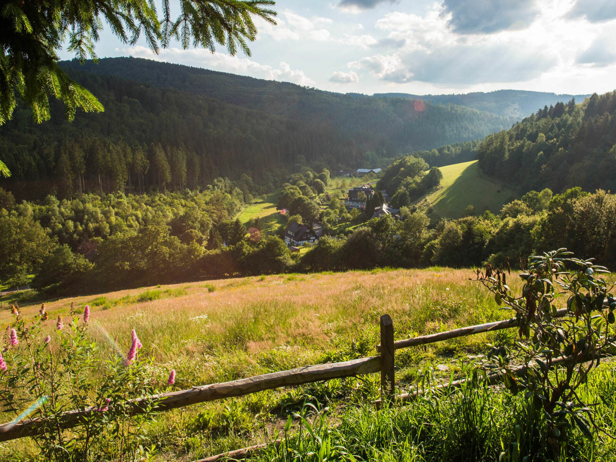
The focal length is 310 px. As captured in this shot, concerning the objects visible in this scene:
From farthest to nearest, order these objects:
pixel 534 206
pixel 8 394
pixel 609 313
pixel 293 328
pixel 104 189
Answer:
pixel 104 189 > pixel 534 206 > pixel 293 328 > pixel 8 394 > pixel 609 313

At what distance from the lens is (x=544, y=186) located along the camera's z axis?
69812 mm

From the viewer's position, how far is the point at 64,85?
10.7 feet

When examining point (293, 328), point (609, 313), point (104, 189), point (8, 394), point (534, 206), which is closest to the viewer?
point (609, 313)

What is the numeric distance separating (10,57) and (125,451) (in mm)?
4152

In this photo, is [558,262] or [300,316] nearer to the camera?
[558,262]

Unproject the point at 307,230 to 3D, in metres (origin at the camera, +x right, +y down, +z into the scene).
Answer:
(-0.12, -0.12, 76.62)

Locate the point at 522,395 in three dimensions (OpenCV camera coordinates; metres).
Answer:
(2.20, 1.69, 3.17)

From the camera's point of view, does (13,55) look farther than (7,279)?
No

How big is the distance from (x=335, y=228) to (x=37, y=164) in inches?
2801

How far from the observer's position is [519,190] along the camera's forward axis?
73438 millimetres

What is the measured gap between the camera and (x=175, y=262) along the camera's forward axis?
141 ft

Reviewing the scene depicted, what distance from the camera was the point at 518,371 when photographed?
254 centimetres

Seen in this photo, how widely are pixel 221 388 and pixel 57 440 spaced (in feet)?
5.11

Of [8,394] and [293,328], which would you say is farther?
[293,328]

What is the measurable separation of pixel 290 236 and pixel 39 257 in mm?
48162

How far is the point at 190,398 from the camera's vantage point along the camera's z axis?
3.41 metres

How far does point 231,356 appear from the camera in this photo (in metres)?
5.93

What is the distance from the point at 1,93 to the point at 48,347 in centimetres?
497

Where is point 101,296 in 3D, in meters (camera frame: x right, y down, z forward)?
(-15.46, 4.94, 23.23)

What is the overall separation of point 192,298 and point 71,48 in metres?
13.1

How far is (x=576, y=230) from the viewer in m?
25.7

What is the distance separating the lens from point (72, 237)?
61719 mm
